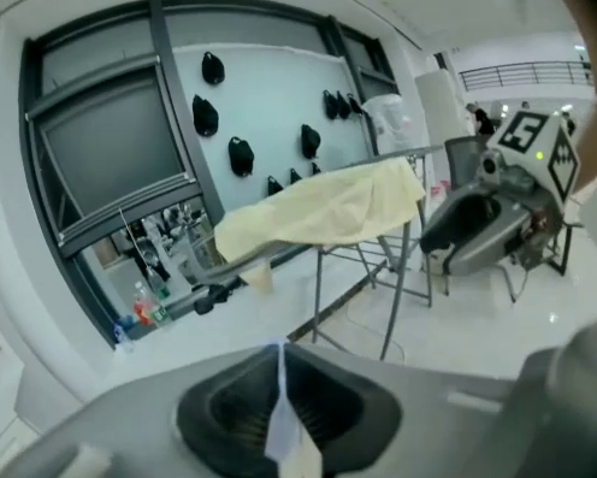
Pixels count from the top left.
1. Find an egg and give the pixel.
Not in this picture.
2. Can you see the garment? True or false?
True.
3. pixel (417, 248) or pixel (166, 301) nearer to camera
Pixel (166, 301).
